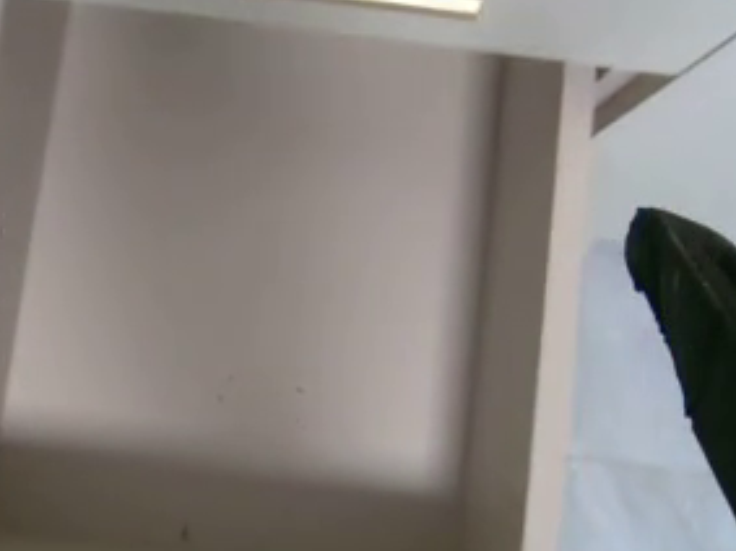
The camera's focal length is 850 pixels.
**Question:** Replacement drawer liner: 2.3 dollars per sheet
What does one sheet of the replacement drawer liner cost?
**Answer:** 2.3 dollars

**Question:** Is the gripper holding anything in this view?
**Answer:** No, nothing can be seen held by the gripper.

**Question:** The empty open drawer at pixel x=256, y=305 — depth? (Unit: millimeters)
**Answer:** Close to 565 mm.

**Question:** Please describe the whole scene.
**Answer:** The camera looks down into a pale, open drawer with a few tiny dark specks on its bottom. A dark, pointed shape comes in from the right edge, over a light bluish-white surface. A white edge runs across the top of the view.

**Question:** The surface at x=524, y=193 — depth? (Unit: millimeters)
**Answer:** Close to 514 mm.

**Question:** By how much does the camera's distance to the surface at x=669, y=489 exceed its distance to the surface at x=313, y=359? (Unit: millimeters)
**Answer:** It's 431 mm farther away.

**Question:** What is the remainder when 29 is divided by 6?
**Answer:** 5

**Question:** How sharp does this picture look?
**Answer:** Somewhat blurry and soft

